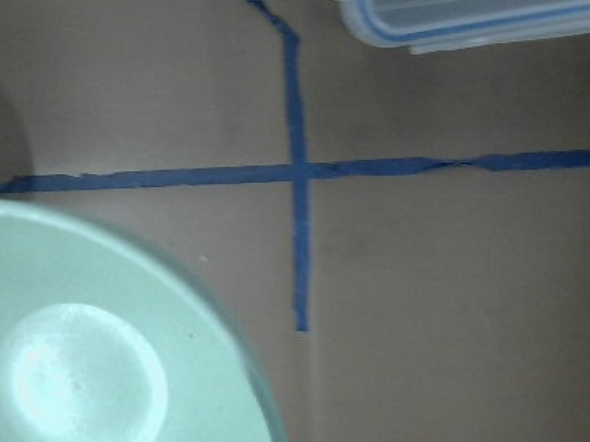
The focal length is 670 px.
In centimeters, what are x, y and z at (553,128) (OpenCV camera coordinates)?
(14.5, -5.2, 39.0)

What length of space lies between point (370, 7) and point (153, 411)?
19.8 centimetres

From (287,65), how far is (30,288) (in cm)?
23.4

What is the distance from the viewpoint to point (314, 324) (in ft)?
1.373

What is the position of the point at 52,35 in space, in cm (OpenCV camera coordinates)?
(-13.9, -10.7, 37.5)

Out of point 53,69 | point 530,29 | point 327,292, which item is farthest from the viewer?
point 327,292

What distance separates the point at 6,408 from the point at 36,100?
0.765 feet

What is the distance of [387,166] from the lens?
394 millimetres

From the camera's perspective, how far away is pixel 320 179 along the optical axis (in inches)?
15.60

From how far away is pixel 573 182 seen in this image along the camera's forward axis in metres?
0.397

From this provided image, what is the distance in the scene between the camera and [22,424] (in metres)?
0.202

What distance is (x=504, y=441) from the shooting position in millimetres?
439

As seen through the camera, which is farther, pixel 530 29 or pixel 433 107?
pixel 433 107

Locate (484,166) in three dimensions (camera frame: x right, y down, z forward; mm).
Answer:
(108, -31, 395)

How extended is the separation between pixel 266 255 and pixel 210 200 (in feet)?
0.158

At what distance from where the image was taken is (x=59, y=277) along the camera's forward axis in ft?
0.597

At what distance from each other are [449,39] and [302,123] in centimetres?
10.8

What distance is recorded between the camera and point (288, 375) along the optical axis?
0.428 meters

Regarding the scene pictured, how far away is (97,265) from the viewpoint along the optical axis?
6.87 inches

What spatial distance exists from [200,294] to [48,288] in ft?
0.210

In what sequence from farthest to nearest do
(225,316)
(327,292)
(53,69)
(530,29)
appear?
(327,292)
(53,69)
(530,29)
(225,316)

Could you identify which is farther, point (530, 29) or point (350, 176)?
point (350, 176)

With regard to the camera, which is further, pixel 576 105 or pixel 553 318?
pixel 553 318
